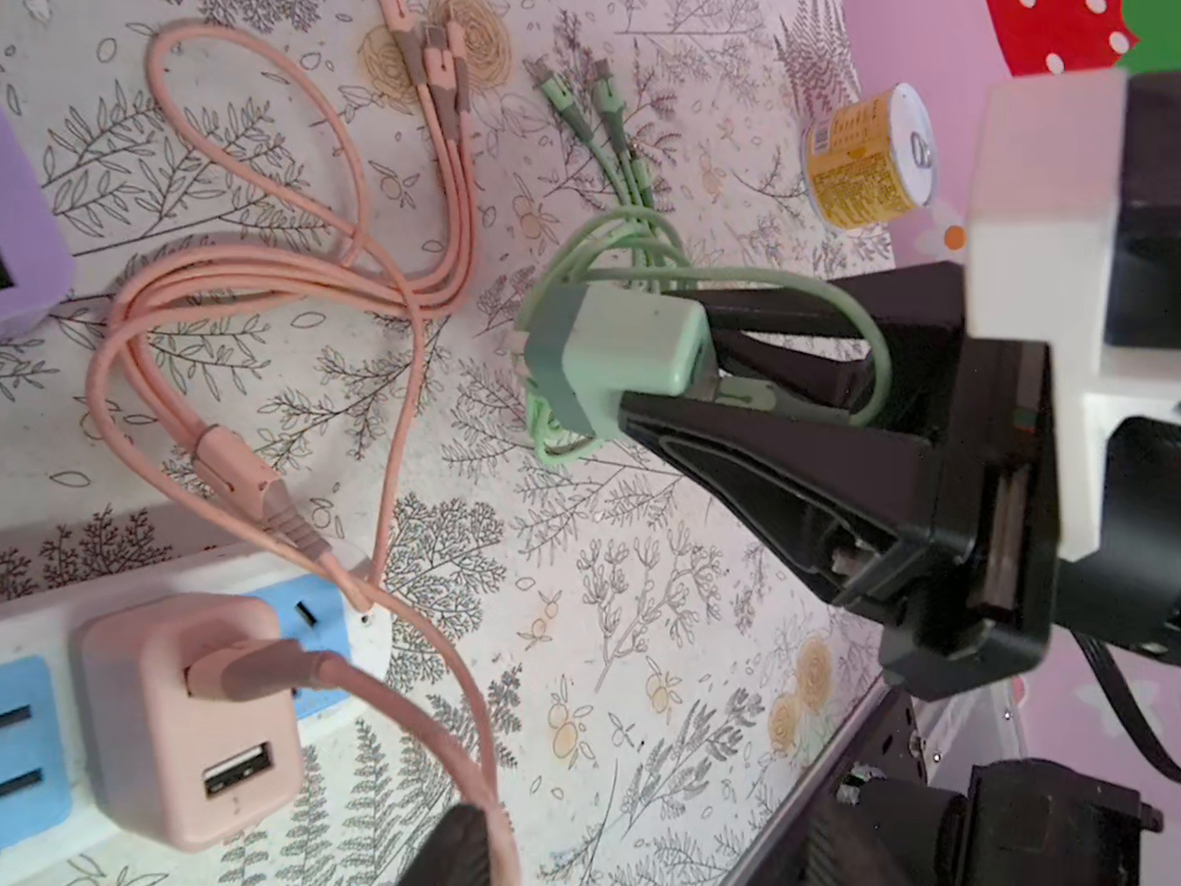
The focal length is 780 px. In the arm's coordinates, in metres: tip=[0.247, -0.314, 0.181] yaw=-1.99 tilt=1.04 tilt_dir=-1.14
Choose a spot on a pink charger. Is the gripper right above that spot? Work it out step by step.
Pink charger: pixel (185, 714)
Going straight down, the gripper lands at: (271, 752)
Error right in the image: about -0.017 m
Error up in the image: about 0.008 m
Image right, in the arm's axes = (cos(yaw), sin(yaw)) = (cos(-1.99), sin(-1.99)) = (-0.407, -0.913)
Image up, in the arm's axes = (-sin(yaw), cos(yaw)) = (0.913, -0.407)
Move = error right * image right + error up * image up = -0.017 * (-0.407, -0.913) + 0.008 * (0.913, -0.407) = (0.014, 0.012) m
New position = tip + move = (0.247, -0.314) + (0.014, 0.012) = (0.261, -0.302) m
Length of the move = sqrt(0.014^2 + 0.012^2) = 0.018 m
Lined up (within 0.02 m)? 0.018 < 0.02, so yes
